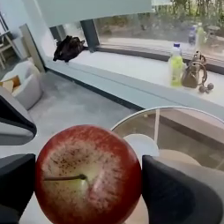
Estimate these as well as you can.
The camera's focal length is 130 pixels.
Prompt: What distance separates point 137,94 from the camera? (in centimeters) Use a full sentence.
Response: In camera coordinates, point 137,94 has a depth of 117.9 cm.

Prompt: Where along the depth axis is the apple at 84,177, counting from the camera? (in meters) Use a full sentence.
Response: From where the picture was taken, the apple at 84,177 is about 0.071 m away.

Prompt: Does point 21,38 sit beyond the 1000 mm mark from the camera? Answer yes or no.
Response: Yes.

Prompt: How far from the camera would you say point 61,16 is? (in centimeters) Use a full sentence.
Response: Point 61,16 lies at roughly 140.3 cm from the camera.

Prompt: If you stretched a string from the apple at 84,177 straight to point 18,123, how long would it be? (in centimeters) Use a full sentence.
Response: The direct distance between the apple at 84,177 and point 18,123 works out to 14.3 cm.

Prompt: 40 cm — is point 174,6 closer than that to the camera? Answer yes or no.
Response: No.

